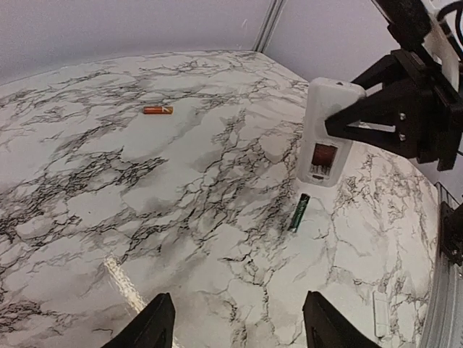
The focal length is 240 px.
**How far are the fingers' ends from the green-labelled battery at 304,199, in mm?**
Looks like 201 mm.

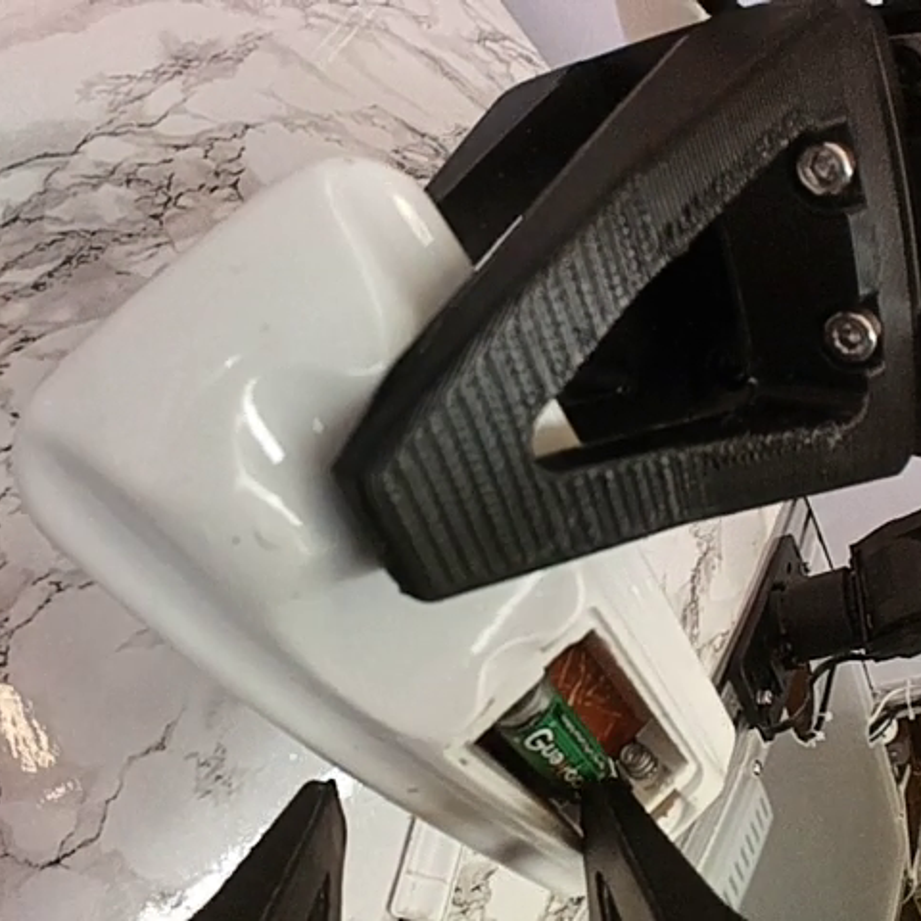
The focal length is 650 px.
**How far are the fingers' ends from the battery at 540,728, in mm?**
Looks like 26 mm.

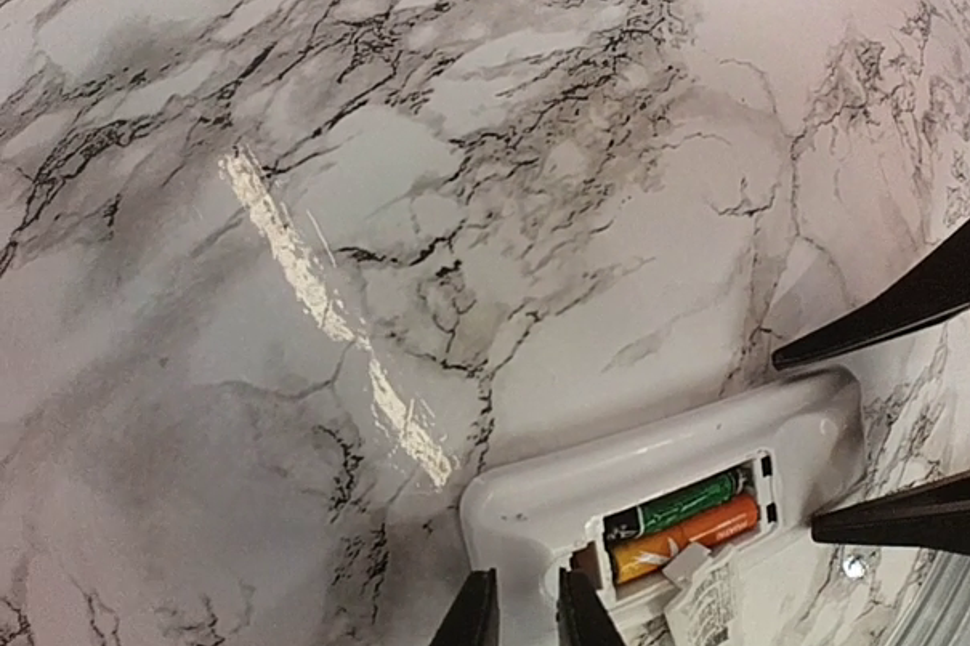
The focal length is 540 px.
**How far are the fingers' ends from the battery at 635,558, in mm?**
Looks like 32 mm.

